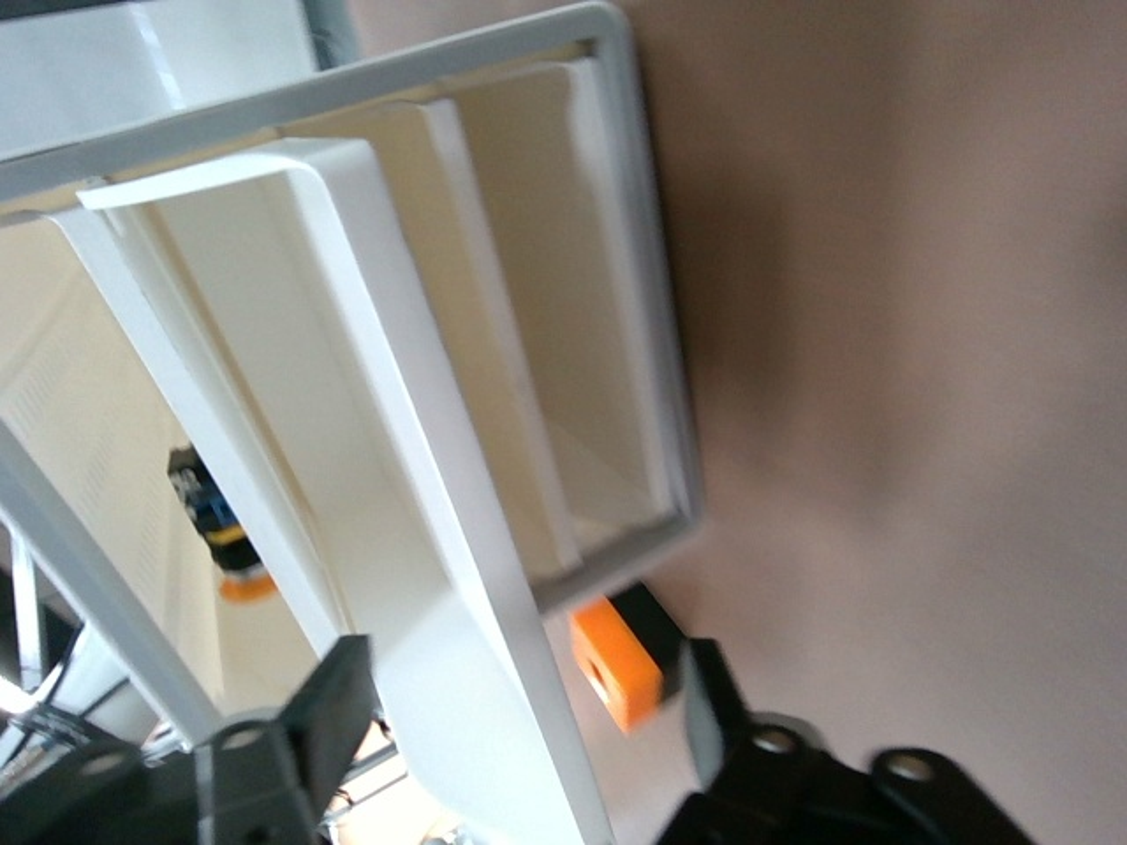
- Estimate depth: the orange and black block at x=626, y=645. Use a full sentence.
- From the look of it, the orange and black block at x=626, y=645 is 50.6 cm from the camera.
